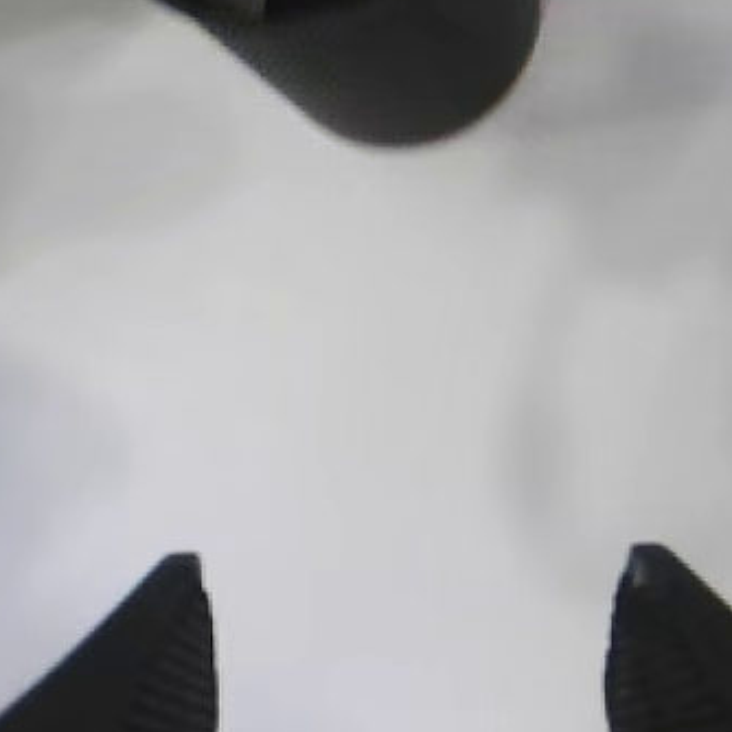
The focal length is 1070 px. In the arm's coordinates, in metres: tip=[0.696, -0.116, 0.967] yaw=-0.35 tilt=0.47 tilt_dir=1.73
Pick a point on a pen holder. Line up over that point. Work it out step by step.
Pen holder: at (397, 64)
Going straight down, the gripper lands at: (547, 430)
Error right in the picture ≈ -0.028 m
Error up in the picture ≈ 0.088 m
Picture right, in the arm's axes = (cos(yaw), sin(yaw)) = (cos(-0.35), sin(-0.35)) = (0.939, -0.343)
Picture up, in the arm's axes = (-sin(yaw), cos(yaw)) = (0.343, 0.939)
Move = error right * picture right + error up * picture up = -0.028 * (0.939, -0.343) + 0.088 * (0.343, 0.939) = (0.004, 0.092) m
Goal = tip + move = (0.696, -0.116) + (0.004, 0.092) = (0.700, -0.024) m
Length of the move = sqrt(0.004^2 + 0.092^2) = 0.092 m
Lined up before the move (within 0.02 m)? 0.092 >= 0.02, so no
